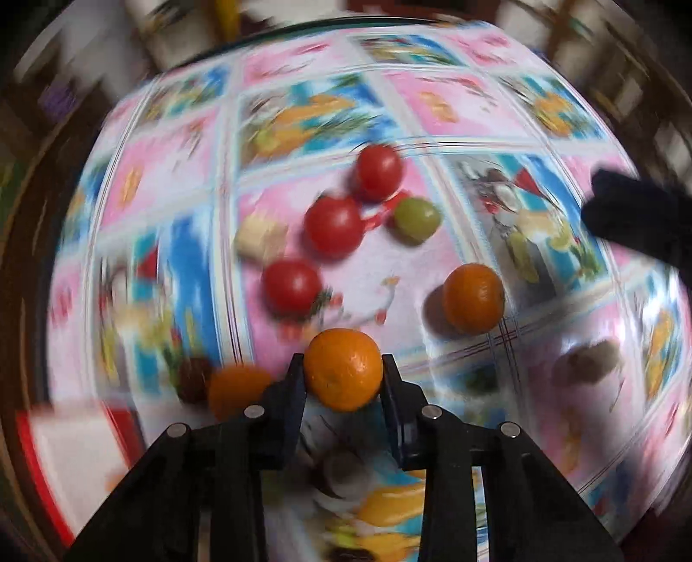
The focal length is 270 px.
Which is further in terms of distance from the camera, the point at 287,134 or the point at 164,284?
the point at 287,134

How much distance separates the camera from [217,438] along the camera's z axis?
2.63 inches

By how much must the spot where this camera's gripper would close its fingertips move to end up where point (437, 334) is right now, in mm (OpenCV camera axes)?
(49, -13, 0)

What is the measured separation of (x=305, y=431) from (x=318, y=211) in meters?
0.109

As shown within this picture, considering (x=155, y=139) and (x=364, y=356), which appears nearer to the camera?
(x=364, y=356)

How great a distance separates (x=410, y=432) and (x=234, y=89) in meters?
0.328

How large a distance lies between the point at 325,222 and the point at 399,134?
110 millimetres

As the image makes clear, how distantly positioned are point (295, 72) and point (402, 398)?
0.308 m

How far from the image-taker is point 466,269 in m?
0.113

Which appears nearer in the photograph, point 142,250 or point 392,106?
point 142,250

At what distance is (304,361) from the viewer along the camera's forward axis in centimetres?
10.8

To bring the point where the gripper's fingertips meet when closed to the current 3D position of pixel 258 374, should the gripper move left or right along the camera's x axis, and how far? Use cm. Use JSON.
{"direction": "left", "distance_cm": 3.7}

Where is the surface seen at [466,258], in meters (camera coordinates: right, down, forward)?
(0.070, -0.019, 0.141)

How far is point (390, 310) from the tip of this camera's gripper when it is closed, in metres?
0.036

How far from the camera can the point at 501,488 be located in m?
0.046

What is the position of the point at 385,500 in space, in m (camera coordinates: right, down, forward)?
(0.022, 0.109, 0.107)

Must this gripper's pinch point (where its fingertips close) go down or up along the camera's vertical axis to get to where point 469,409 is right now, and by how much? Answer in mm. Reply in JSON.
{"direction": "down", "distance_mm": 26}

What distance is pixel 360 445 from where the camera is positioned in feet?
0.384

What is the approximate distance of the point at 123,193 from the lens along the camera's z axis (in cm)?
17.0

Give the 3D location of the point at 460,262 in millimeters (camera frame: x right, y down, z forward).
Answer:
(67, -17, 141)

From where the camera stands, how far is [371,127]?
174mm

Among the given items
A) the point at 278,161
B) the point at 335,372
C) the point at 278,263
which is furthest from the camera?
the point at 278,161

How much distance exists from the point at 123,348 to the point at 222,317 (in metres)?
0.088

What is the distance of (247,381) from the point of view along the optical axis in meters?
0.104

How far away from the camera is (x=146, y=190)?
0.170m

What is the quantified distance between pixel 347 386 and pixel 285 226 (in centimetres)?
8.7

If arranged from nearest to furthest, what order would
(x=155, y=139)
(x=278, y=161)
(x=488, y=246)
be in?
(x=488, y=246), (x=278, y=161), (x=155, y=139)
